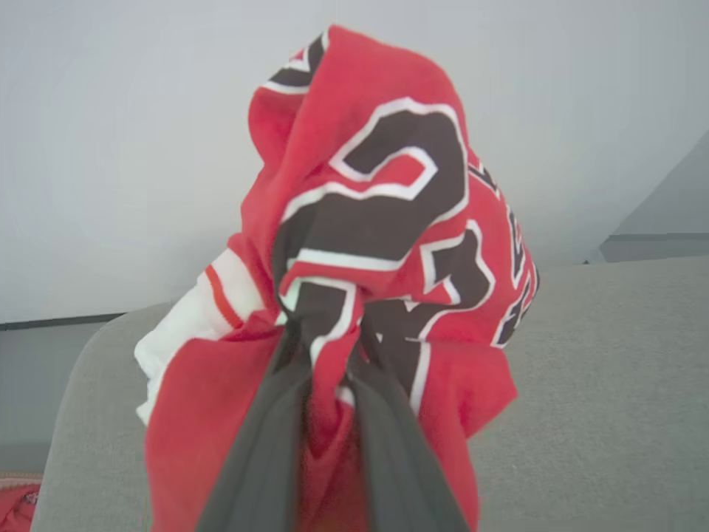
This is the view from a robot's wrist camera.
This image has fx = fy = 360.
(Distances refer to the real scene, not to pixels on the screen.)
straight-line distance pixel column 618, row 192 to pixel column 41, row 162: 88.1 cm.
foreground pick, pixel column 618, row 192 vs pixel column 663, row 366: Pixel column 663, row 366.
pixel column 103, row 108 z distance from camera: 38.4 cm.
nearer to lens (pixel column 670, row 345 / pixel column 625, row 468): Pixel column 625, row 468.
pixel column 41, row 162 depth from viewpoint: 43.7 cm.
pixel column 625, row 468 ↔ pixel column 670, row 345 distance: 15.0 cm.
